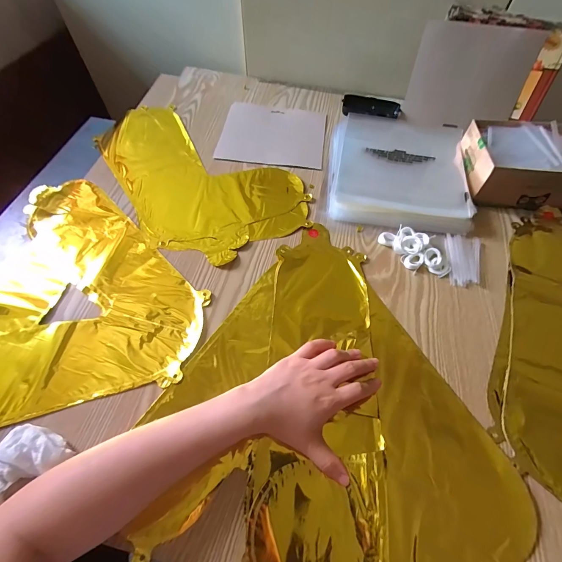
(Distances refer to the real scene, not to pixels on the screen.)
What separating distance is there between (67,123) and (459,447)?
1.162 m

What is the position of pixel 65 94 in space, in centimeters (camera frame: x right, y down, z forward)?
(-59.8, -51.9, 85.7)

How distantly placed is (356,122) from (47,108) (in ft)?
2.697

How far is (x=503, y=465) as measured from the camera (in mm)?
312

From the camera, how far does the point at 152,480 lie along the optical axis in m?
0.266

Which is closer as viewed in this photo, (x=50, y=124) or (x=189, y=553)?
(x=189, y=553)

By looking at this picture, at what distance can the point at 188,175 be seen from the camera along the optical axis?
53.8cm

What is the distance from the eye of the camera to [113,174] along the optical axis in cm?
53.9

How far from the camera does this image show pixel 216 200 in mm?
507

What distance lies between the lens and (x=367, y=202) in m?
0.474

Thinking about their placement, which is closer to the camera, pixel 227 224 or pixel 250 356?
pixel 250 356

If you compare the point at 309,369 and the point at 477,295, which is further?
the point at 477,295

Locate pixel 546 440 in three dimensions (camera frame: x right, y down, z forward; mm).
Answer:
(277, 166, 320)

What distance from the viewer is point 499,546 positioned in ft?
0.915

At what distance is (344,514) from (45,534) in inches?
9.59

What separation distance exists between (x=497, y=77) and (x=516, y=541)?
2.268 feet

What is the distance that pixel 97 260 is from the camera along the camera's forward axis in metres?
0.441

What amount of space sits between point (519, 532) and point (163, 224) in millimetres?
547

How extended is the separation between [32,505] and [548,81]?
35.65 inches

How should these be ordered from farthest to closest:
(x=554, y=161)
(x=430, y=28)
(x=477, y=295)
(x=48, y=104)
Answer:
(x=48, y=104), (x=430, y=28), (x=554, y=161), (x=477, y=295)

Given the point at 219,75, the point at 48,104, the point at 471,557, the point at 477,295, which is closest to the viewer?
the point at 471,557

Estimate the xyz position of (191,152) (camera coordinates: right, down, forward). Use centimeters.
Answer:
(-16.6, -23.9, 57.1)

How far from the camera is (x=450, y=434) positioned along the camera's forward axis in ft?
1.076
